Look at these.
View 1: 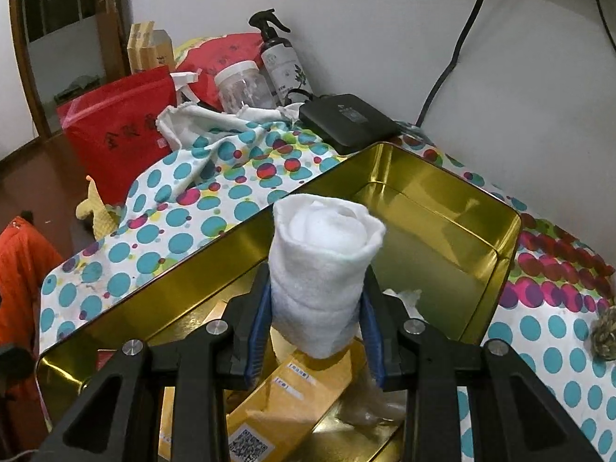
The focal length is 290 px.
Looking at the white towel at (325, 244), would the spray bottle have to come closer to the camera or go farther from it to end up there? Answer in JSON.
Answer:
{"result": "closer"}
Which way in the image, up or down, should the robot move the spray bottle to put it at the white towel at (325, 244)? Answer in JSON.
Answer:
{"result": "down"}
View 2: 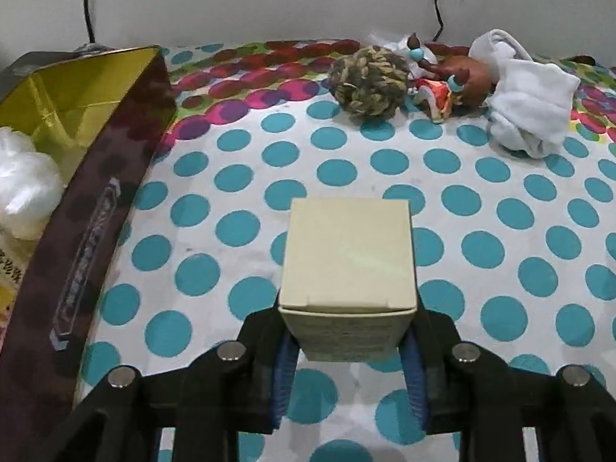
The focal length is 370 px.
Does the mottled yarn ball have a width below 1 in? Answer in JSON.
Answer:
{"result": false}
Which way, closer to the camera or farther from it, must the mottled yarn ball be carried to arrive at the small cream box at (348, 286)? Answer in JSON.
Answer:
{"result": "closer"}
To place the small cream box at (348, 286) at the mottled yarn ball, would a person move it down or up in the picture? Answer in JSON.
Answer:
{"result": "up"}
